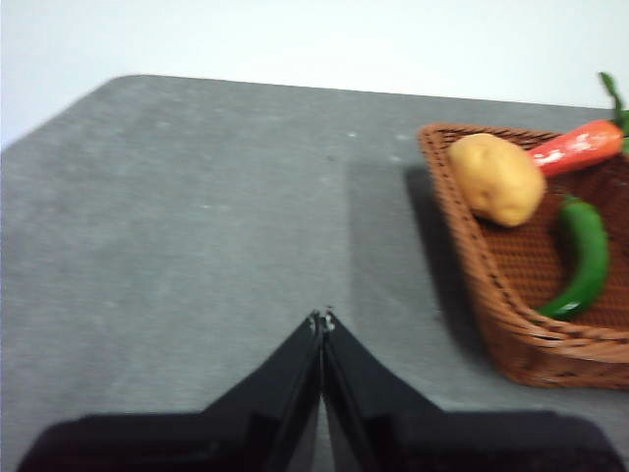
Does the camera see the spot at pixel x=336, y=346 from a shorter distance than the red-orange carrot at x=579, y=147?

yes

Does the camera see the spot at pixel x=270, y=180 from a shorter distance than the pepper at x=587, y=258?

no

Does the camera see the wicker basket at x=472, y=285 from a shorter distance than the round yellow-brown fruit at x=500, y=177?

yes

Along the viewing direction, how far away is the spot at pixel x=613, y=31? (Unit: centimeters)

67.6 cm

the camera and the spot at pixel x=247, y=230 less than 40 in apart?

yes

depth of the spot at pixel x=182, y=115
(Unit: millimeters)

578 mm

